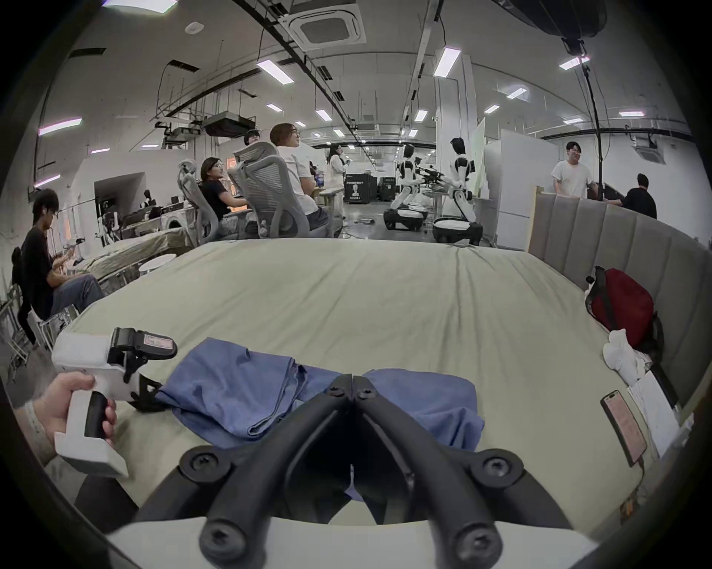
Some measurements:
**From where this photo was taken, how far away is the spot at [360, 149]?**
About 665 centimeters.

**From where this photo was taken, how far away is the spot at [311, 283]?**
About 59 centimeters.

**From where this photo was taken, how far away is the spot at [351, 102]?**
About 579 centimeters.

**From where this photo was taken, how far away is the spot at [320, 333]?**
About 38 centimeters.

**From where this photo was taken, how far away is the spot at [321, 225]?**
About 136 centimeters.

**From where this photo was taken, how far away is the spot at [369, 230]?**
About 364 centimeters.

